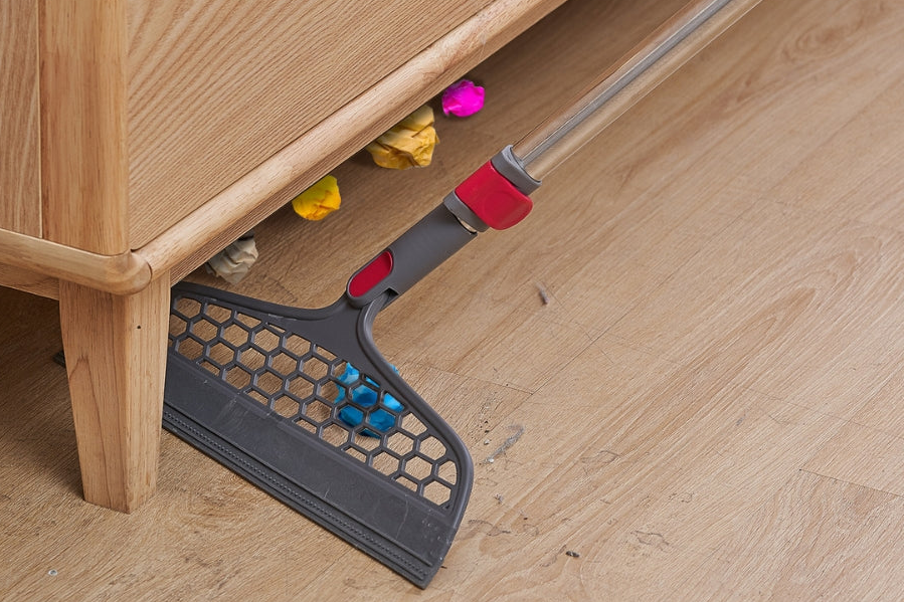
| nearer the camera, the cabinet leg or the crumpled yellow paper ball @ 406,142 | The cabinet leg. |
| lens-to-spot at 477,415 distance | 1.26 m. |
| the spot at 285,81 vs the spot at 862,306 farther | The spot at 862,306. |
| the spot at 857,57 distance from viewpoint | 1.57 m. |
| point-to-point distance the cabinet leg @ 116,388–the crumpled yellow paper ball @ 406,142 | 0.39 m. |
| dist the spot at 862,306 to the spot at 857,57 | 0.32 m. |
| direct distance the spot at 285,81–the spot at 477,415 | 0.25 m. |
